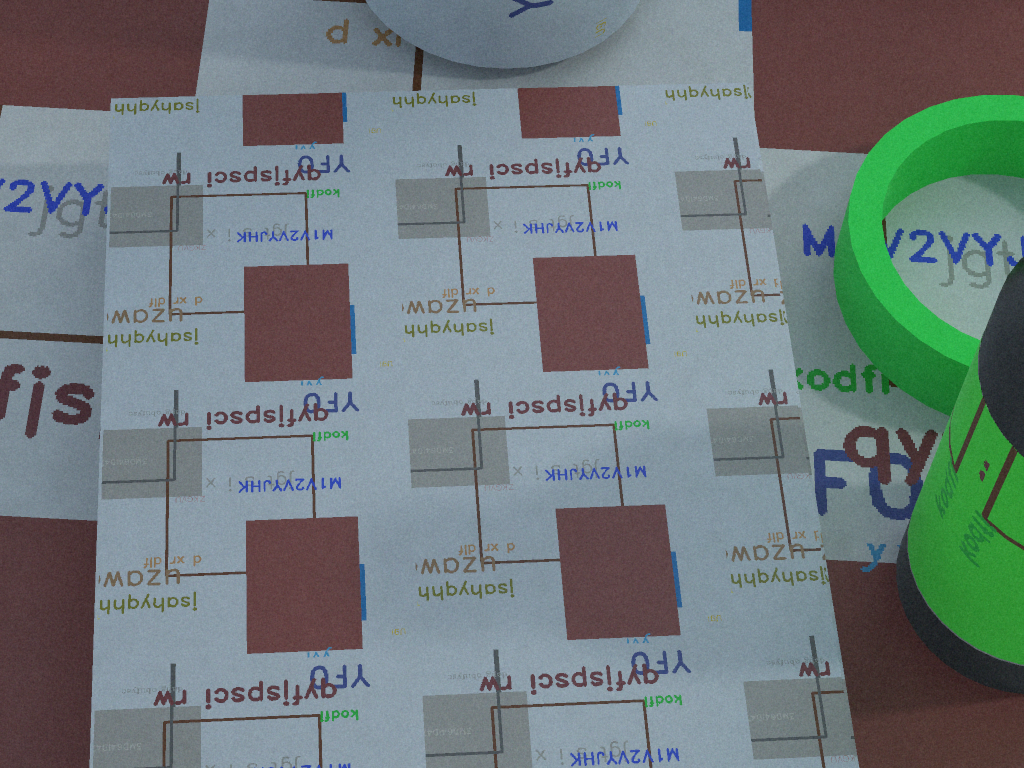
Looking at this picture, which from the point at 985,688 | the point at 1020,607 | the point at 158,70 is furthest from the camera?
the point at 158,70

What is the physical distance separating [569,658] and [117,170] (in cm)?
17.8

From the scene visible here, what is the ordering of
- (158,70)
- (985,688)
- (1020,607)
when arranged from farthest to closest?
(158,70) → (985,688) → (1020,607)

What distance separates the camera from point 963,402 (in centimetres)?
50.3

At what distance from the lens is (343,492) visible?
53.8cm

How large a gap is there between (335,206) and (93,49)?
0.367 ft

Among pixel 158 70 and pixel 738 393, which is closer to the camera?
pixel 738 393

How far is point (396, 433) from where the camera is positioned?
0.547 metres

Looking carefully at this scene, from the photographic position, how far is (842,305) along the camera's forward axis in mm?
611

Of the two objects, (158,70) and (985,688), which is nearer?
(985,688)

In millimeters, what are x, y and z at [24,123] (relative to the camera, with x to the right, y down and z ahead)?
(-136, -73, 634)

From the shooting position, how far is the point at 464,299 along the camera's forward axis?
0.569 meters

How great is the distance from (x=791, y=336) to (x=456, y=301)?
0.318 ft

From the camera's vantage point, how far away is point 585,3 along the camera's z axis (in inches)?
24.85

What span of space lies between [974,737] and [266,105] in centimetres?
24.2

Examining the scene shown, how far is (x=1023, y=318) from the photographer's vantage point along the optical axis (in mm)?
469

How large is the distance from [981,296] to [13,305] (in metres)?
0.260

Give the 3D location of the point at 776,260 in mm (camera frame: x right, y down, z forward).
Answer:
(68, -32, 581)

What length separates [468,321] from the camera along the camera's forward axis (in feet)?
1.856

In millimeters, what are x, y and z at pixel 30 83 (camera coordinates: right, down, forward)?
(-136, -85, 642)

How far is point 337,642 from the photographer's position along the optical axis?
1.697 ft

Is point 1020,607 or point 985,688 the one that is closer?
point 1020,607

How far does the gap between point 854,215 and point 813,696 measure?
14.5 cm
